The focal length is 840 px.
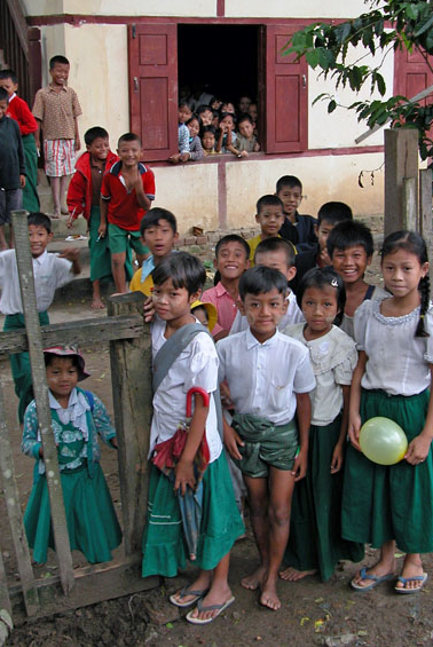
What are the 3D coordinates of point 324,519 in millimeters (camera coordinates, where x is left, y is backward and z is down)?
(-432, -3392, 782)

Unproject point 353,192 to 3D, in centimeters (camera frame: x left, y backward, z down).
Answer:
(-172, -1059, -165)

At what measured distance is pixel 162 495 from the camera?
10.4ft

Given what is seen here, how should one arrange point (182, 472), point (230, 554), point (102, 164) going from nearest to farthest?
point (182, 472) < point (230, 554) < point (102, 164)

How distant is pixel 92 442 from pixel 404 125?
2.32 m

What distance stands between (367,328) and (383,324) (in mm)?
73

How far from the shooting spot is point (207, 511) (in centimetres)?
316

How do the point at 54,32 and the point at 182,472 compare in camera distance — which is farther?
the point at 54,32

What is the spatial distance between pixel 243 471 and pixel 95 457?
1.94 feet

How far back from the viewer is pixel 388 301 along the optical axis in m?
3.29

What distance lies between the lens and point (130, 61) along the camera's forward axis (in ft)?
28.5

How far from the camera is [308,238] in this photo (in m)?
4.99

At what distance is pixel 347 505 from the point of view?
3.37m

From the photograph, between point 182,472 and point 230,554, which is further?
point 230,554

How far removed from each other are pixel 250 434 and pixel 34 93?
6383mm

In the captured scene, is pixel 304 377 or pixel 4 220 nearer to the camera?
pixel 304 377

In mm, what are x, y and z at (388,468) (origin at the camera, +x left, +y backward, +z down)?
(-676, -3330, 570)

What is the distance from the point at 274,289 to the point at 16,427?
2704mm

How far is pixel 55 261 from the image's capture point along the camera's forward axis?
447 centimetres

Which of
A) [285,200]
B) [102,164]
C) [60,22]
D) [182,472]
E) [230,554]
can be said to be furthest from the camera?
[60,22]

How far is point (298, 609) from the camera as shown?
11.0 ft

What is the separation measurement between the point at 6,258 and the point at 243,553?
185 cm

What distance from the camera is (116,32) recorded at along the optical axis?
336 inches
